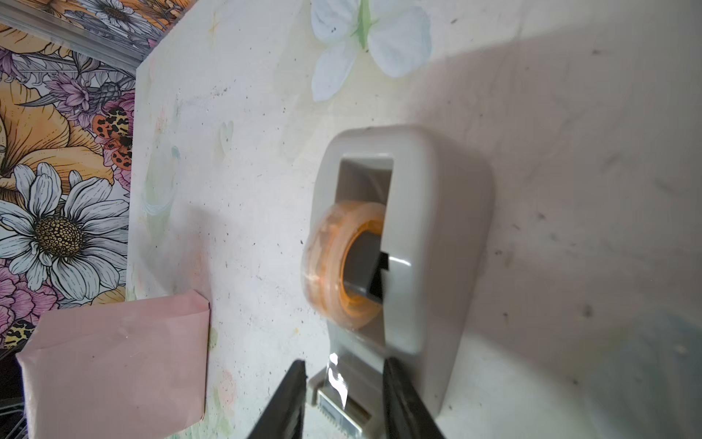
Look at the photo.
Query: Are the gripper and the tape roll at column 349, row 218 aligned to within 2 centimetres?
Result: Nope
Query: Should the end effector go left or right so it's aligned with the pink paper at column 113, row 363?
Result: Left
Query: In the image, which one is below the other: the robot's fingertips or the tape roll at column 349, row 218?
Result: The robot's fingertips
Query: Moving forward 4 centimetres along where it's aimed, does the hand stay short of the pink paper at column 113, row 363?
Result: Yep
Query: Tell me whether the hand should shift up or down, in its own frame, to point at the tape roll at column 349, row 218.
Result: Up
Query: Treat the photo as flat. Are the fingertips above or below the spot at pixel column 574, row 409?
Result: Above
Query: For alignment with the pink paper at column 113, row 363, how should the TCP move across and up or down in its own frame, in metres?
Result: 0.217 metres left, 0.120 metres down
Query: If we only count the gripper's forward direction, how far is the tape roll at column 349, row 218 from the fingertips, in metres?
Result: About 0.014 metres
